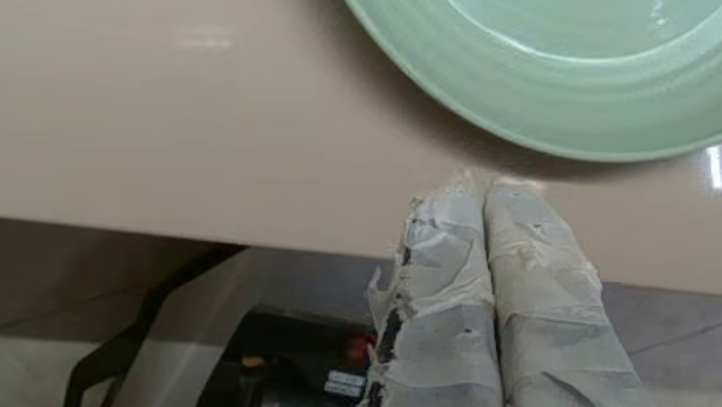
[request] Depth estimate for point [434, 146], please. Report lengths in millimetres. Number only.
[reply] 273
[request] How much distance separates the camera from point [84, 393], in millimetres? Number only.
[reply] 953
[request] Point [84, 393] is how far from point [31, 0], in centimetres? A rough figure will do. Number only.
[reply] 78
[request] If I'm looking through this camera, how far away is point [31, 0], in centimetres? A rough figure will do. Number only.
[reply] 25
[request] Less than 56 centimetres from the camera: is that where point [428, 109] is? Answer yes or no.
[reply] Yes.
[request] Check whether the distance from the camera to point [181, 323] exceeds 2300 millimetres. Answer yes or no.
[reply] No.
